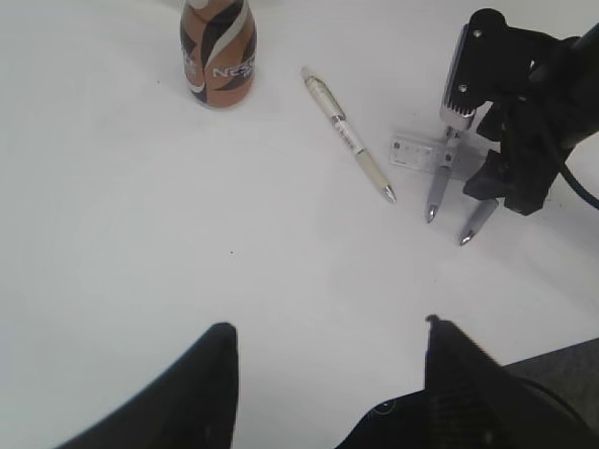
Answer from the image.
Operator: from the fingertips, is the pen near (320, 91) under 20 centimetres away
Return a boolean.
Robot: False
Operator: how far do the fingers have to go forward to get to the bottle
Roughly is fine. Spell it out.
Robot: Twenty-six centimetres.
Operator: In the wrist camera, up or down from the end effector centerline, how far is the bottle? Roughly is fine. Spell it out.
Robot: Eight centimetres up.
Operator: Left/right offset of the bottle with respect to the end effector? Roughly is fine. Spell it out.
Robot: Eight centimetres to the left.
